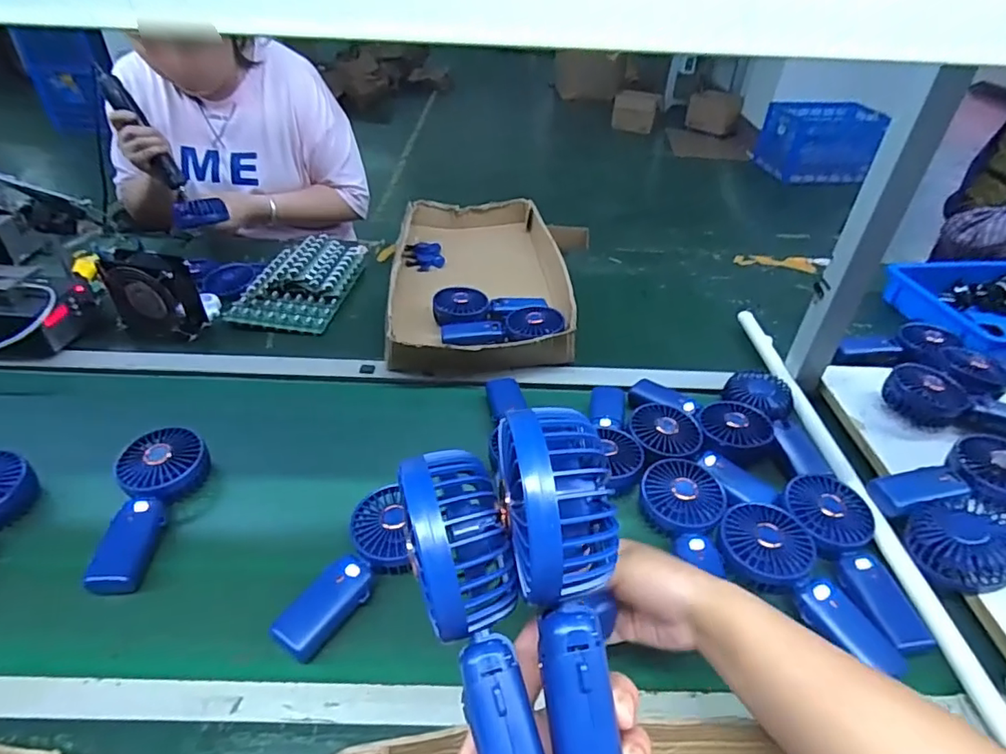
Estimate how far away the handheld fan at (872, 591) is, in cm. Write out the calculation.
Edge pixels: (801, 475), (931, 647)
Real size: about 21.6 cm
Apparent size = sqrt((931 - 801)^2 + (647 - 475)^2) = 216 px
Focal length: about 550 px
Depth = focal length * real size / apparent size = 550 * 21.6 / 216 = 55.0 cm
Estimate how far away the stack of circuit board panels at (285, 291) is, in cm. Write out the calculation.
Edge pixels: (222, 317), (367, 249)
Real size: about 27.8 cm
Apparent size = sqrt((367 - 222)^2 + (317 - 249)^2) = 160 px
Depth = focal length * real size / apparent size = 550 * 27.8 / 160 = 95.6 cm
